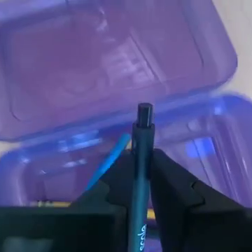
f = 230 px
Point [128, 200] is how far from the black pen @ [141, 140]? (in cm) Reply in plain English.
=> Best guess: 3.7 centimetres.
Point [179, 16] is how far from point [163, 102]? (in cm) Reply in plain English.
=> Best guess: 8.8 centimetres.
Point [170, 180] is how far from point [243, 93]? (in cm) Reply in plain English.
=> Best guess: 17.2 centimetres.
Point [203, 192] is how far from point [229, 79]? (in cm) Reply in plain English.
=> Best guess: 17.4 centimetres.
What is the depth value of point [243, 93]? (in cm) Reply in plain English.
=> Maybe 21.1 centimetres.
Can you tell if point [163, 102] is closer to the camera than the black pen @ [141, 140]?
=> Nope
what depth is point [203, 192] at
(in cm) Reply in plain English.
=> I'd say 6.7 centimetres.
